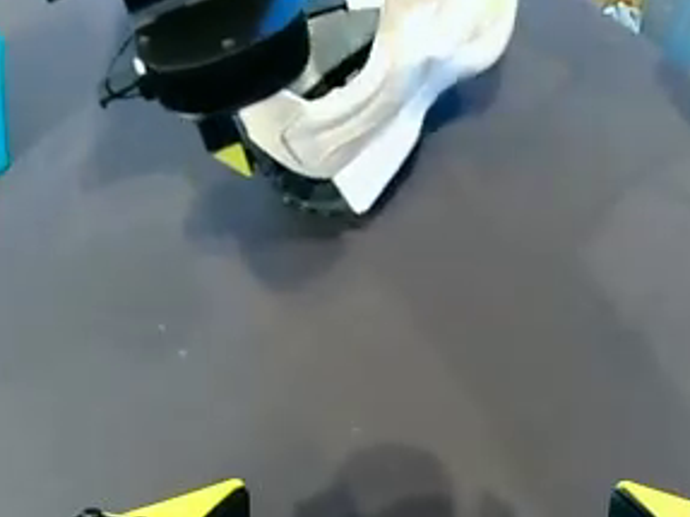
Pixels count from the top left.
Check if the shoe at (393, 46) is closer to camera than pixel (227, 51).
No.
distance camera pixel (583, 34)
45.4cm.
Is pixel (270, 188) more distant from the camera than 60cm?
No.
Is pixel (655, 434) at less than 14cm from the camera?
No.
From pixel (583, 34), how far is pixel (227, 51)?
43.5cm.
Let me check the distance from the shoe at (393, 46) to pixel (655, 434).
29.1cm.
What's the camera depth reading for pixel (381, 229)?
35.8cm.
